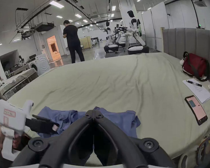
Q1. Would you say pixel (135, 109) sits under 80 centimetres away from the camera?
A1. Yes

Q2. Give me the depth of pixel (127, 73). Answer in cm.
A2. 59.9 centimetres.

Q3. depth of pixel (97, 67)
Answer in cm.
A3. Its depth is about 81.9 centimetres.

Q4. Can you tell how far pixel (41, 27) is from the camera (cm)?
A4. The depth is 400.0 centimetres.

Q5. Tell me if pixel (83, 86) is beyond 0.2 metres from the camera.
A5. Yes

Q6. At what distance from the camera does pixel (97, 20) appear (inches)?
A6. The camera is 251.4 inches from pixel (97, 20).

